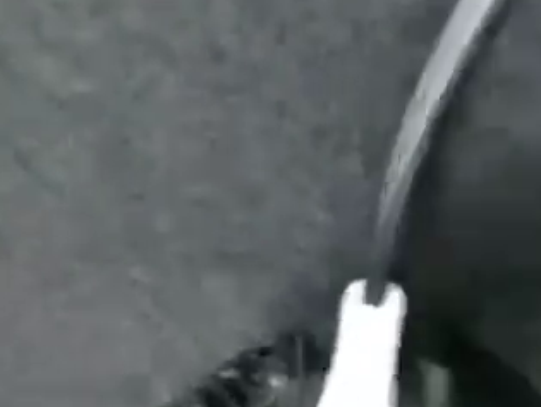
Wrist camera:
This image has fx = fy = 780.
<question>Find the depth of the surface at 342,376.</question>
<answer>10.5cm</answer>
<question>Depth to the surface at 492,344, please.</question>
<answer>10.7cm</answer>
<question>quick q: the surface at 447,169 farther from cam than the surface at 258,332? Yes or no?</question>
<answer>No</answer>
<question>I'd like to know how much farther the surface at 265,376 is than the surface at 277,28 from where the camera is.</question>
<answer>2.9cm</answer>
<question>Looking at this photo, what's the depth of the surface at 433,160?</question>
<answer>9.0cm</answer>
